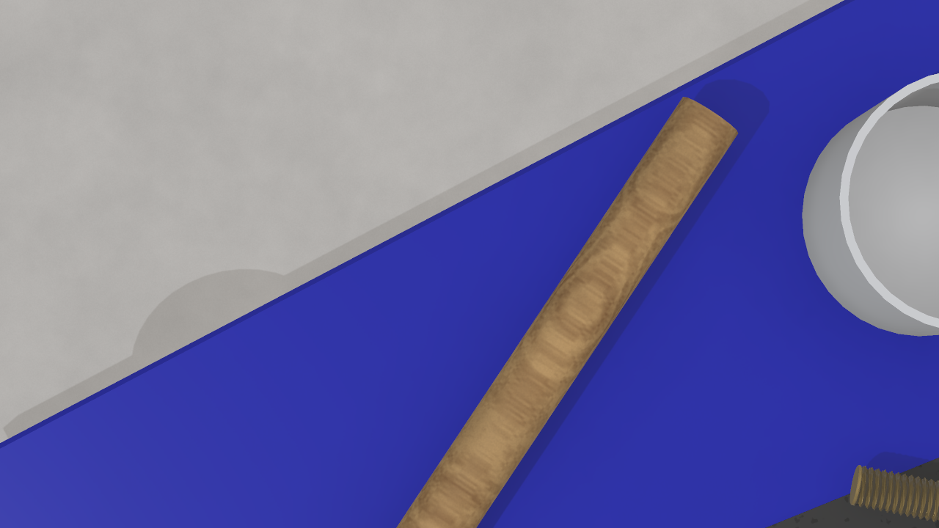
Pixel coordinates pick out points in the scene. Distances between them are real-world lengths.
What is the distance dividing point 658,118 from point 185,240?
0.68m

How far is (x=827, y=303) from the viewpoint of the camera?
3.459ft

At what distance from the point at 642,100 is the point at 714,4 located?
0.07 meters

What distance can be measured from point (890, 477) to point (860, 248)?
88 mm

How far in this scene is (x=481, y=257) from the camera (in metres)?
1.05

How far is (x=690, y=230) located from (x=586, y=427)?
0.279 ft

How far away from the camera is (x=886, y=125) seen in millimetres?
1053

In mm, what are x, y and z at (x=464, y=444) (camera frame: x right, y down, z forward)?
(-2, 67, 1029)

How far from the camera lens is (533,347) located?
1.03 m

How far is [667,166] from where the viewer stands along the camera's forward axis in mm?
1030

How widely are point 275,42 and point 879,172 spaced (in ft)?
2.31

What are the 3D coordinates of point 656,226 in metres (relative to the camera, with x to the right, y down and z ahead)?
(0.070, -0.014, 1.031)

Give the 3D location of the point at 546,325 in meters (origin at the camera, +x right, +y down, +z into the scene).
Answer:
(0.029, 0.023, 1.030)

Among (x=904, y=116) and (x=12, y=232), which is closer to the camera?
(x=904, y=116)

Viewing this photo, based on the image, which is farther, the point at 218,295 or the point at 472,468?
the point at 218,295

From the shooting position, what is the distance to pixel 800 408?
3.454ft

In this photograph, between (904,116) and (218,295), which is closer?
(904,116)

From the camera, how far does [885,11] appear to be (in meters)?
1.06

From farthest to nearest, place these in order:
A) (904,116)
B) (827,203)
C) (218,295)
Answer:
(218,295)
(904,116)
(827,203)

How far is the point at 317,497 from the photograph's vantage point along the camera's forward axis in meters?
1.05

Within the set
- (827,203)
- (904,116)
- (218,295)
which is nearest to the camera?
(827,203)

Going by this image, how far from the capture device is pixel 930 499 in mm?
1032

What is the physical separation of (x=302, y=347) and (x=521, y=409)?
9.0cm
